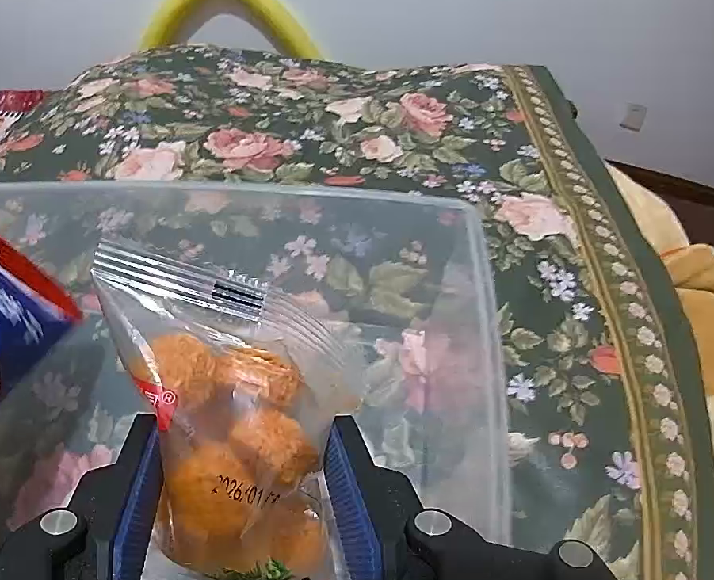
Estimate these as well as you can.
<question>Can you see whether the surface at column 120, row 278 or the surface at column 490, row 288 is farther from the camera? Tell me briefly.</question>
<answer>It would be the surface at column 490, row 288.</answer>
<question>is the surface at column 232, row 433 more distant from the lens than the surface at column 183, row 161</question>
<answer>no</answer>
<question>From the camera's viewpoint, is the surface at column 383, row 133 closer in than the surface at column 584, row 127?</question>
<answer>yes</answer>
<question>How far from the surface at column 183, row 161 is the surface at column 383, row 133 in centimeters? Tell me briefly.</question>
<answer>approx 17.1 cm</answer>
